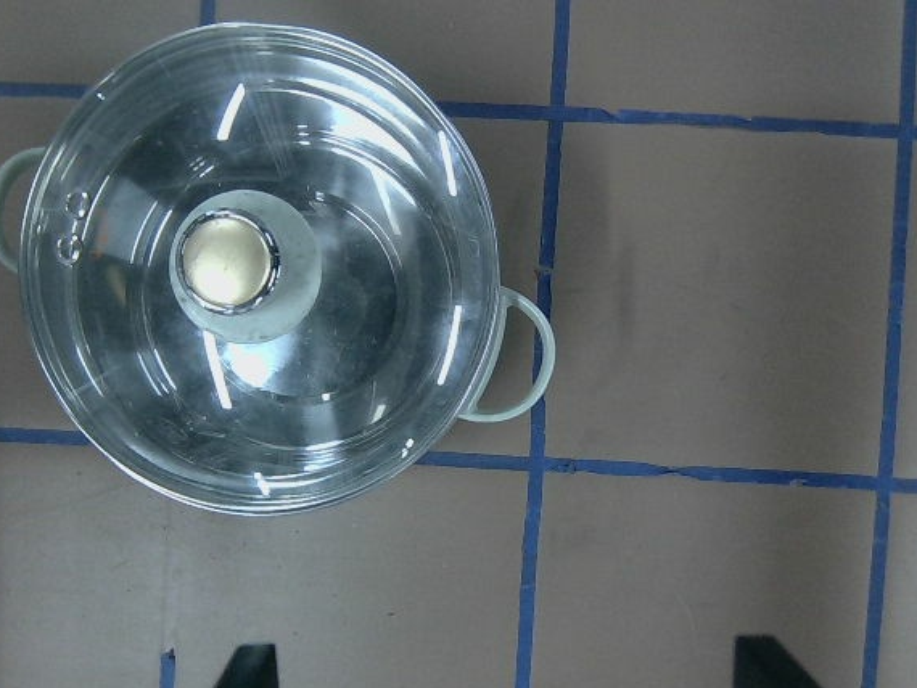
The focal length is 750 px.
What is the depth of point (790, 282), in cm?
50.4
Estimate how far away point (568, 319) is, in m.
0.506
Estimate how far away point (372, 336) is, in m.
0.449
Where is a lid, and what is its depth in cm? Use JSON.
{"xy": [261, 272], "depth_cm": 31.3}
